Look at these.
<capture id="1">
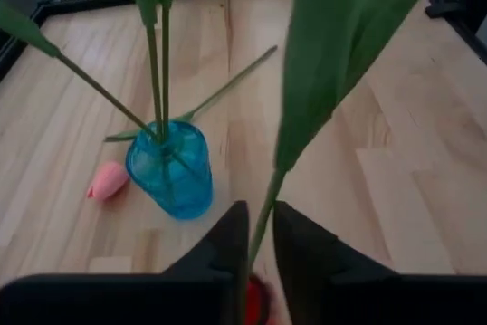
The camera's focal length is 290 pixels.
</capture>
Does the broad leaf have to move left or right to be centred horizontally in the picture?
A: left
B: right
B
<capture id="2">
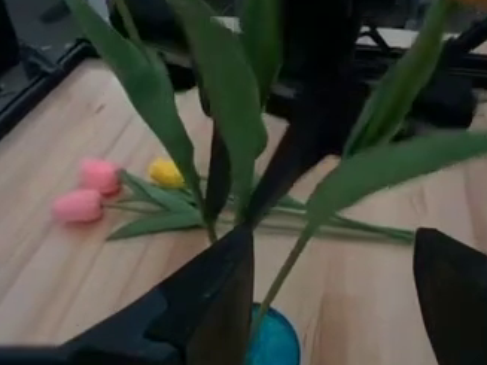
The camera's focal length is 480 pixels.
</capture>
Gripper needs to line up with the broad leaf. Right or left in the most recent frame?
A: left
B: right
B
